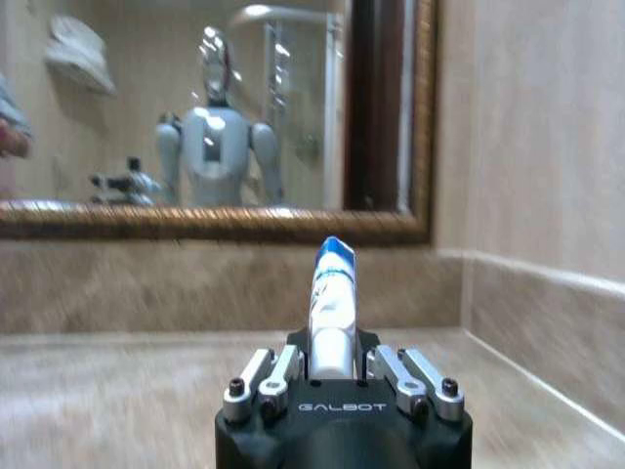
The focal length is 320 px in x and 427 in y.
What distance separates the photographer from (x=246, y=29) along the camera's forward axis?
1.43 m

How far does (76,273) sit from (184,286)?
16.4 cm

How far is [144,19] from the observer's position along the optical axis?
1.55 meters

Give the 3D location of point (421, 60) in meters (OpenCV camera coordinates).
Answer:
(0.213, -0.266, 0.626)

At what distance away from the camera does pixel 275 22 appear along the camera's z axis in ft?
4.66

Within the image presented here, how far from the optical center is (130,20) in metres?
1.55

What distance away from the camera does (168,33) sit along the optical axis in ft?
5.10

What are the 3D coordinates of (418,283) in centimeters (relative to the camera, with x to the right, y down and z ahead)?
(18.4, 5.8, 56.0)

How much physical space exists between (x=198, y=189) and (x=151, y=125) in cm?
83.3

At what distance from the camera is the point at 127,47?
1543 mm

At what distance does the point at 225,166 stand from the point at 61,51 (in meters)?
0.89

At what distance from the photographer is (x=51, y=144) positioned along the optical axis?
1.28 metres

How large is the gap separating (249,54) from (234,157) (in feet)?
2.24

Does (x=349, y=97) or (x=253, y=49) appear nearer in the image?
(x=349, y=97)

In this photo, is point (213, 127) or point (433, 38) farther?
point (213, 127)

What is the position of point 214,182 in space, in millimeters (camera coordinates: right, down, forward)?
(-292, -126, 930)

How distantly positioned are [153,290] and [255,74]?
1.13 m

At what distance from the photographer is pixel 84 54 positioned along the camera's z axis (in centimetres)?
129.1

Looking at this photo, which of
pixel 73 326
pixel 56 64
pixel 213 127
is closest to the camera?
pixel 73 326

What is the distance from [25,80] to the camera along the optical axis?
116.1cm

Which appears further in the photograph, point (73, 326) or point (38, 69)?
point (38, 69)

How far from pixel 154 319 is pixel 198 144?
51.9cm

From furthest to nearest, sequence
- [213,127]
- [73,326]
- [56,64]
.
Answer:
[56,64] → [213,127] → [73,326]
